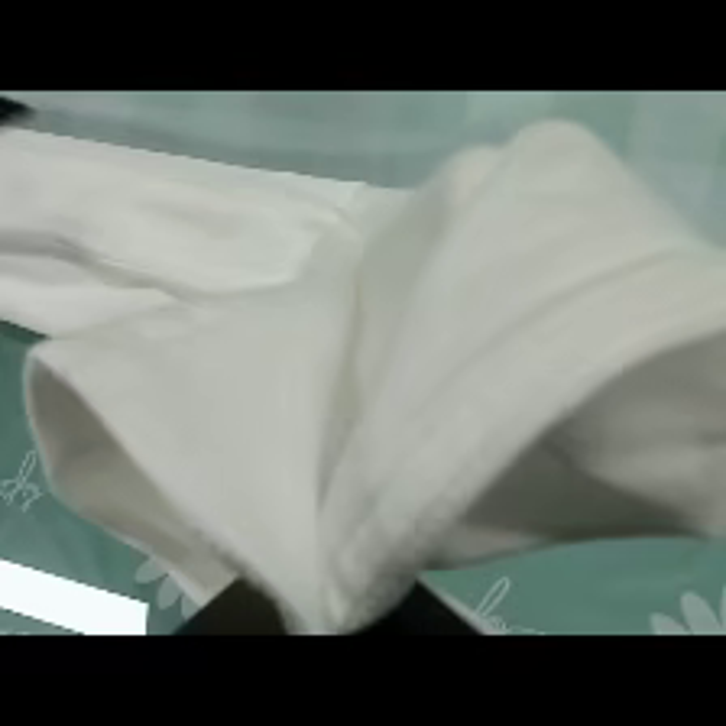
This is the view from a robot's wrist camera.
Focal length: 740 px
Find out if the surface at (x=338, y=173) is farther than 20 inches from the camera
no
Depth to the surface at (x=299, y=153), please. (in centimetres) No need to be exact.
approximately 41 centimetres
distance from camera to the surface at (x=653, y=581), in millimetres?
approximately 392 millimetres
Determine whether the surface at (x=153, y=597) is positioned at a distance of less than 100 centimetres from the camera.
yes
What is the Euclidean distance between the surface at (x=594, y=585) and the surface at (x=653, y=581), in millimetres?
approximately 29 millimetres
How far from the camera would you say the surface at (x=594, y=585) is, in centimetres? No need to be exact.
approximately 40 centimetres
